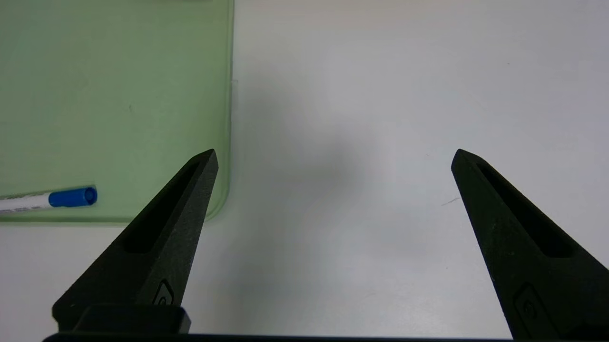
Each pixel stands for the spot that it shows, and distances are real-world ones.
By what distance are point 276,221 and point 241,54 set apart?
0.168 metres

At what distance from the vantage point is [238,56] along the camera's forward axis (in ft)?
1.004

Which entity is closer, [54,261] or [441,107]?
[441,107]

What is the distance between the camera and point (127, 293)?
6.3 cm

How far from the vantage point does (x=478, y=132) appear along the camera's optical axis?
0.271 m

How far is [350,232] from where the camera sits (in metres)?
0.273

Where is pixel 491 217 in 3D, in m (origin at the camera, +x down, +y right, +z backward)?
(0.013, 0.056, -0.093)

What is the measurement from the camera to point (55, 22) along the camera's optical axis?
33.4 centimetres

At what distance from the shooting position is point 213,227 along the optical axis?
28.7 centimetres

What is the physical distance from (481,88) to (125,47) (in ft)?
1.161

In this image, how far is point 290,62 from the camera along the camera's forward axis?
29.9 cm

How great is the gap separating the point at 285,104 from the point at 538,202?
237 mm

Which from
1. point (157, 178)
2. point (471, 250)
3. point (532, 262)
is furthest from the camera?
point (157, 178)

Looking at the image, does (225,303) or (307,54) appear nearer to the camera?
(225,303)

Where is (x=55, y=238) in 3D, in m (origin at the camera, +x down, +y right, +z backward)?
(0.065, -0.250, -0.303)

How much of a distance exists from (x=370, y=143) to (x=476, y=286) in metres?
0.149

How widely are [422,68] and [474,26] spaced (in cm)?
6.3

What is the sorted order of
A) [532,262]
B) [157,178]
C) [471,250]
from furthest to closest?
[157,178] → [471,250] → [532,262]

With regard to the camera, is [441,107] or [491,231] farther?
[441,107]

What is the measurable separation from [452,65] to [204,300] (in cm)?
31.3

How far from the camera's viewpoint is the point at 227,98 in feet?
0.986

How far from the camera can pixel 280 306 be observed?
10.69 inches

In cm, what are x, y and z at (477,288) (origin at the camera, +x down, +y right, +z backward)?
(9.6, 14.2, -25.5)
